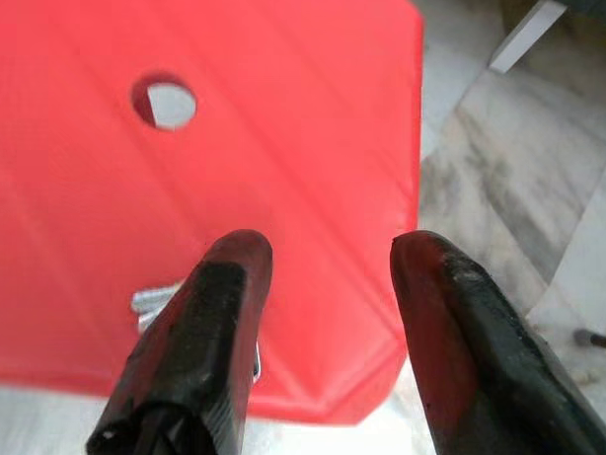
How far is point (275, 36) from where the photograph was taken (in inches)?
7.48

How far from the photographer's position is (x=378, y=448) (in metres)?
0.546

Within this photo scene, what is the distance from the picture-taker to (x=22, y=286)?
0.134 metres

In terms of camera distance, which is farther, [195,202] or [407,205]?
[407,205]

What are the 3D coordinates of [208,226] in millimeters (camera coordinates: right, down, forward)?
(-37, 0, 156)

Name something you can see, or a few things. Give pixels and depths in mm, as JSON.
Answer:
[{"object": "keys", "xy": [152, 304], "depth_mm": 139}]

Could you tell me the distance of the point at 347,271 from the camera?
6.50 inches

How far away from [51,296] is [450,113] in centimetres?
77.4

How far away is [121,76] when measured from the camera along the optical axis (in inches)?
6.57

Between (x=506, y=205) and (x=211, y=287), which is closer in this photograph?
(x=211, y=287)

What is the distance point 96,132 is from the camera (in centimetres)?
15.9

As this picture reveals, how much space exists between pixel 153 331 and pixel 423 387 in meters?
0.051

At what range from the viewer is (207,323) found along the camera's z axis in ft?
0.198

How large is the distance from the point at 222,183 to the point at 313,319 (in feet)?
0.219

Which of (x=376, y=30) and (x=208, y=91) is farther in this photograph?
(x=376, y=30)

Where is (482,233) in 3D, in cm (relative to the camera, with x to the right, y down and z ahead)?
(31.3, 1.1, 69.3)

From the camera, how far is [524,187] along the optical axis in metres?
0.747

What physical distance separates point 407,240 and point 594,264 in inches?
31.80
